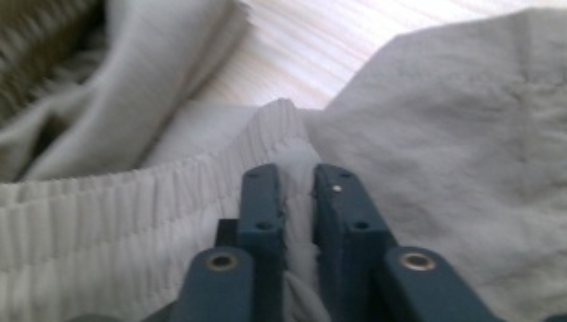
**Tell me the distance from the camera to the spot at x=275, y=34. Answer in centimetres. Just the number.**
18.8

**Range to the spot at x=0, y=276, in centimetres? Just the number.**
8.7

**Tell me if the spot at x=190, y=170 is farther away than the spot at x=140, y=295.**
Yes

**Less than 6 cm between the lens and the spot at x=529, y=131?**
No

**how far away is the spot at x=453, y=207 from the camera in this shot
Answer in centimetres. Just the number.**
10.3

